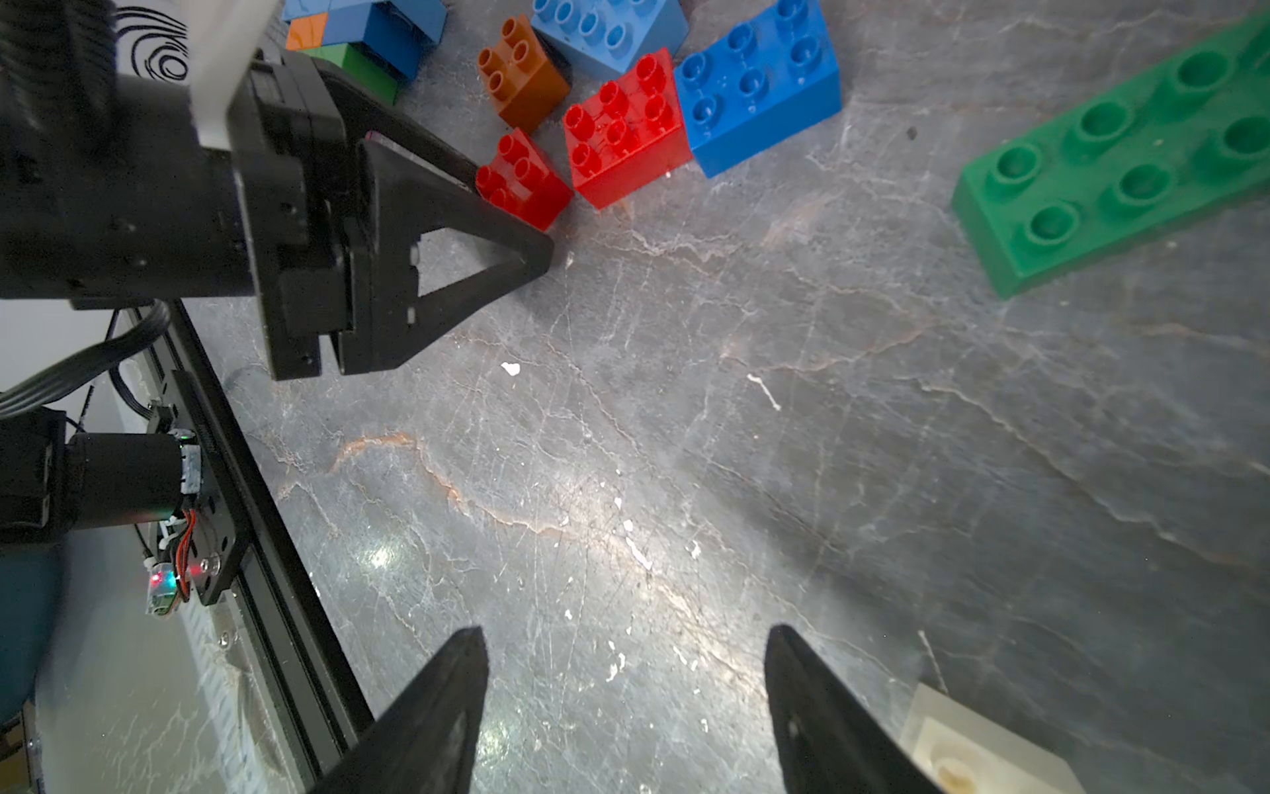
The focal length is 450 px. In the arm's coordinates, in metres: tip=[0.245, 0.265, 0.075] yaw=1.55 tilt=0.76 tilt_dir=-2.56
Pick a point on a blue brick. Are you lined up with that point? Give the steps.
Blue brick: pixel (761, 87)
Spot straight below the gripper: (717, 579)
Error right in the picture ~ 0.025 m
Error up in the picture ~ 0.147 m
Picture right, in the arm's axes = (cos(yaw), sin(yaw)) = (cos(1.55), sin(1.55)) = (0.021, 1.000)
Picture up, in the arm's axes = (-sin(yaw), cos(yaw)) = (-1.000, 0.021)
Move = error right * picture right + error up * picture up = 0.025 * (0.021, 1.000) + 0.147 * (-1.000, 0.021) = (-0.146, 0.028) m
New position = tip + move = (0.245, 0.265) + (-0.146, 0.028) = (0.099, 0.293) m
Length of the move = sqrt((-0.146)**2 + 0.028**2) = 0.149 m
Lined up (within 0.02 m)? 0.149 >= 0.02, so no
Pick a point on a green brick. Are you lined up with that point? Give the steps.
Green brick: pixel (1108, 175)
Spot straight below the gripper: (717, 579)
Error right in the picture ~ 0.099 m
Error up in the picture ~ 0.098 m
Picture right, in the arm's axes = (cos(yaw), sin(yaw)) = (cos(1.55), sin(1.55)) = (0.021, 1.000)
Picture up, in the arm's axes = (-sin(yaw), cos(yaw)) = (-1.000, 0.021)
Move = error right * picture right + error up * picture up = 0.099 * (0.021, 1.000) + 0.098 * (-1.000, 0.021) = (-0.096, 0.101) m
New position = tip + move = (0.245, 0.265) + (-0.096, 0.101) = (0.149, 0.366) m
Length of the move = sqrt((-0.096)**2 + 0.101**2) = 0.139 m
Lined up (within 0.02 m)? 0.139 >= 0.02, so no
